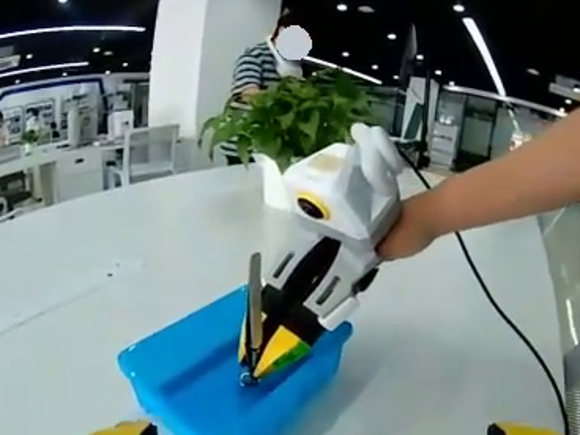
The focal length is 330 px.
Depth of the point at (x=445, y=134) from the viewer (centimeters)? Around 565.0 cm.
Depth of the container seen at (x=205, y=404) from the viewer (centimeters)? Around 23.7 cm.
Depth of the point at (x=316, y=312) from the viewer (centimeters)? Around 23.7 cm.
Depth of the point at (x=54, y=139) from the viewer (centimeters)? Around 438.4 cm.
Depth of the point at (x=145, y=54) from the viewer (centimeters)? Around 467.9 cm.
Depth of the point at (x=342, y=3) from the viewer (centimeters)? Around 374.9 cm.
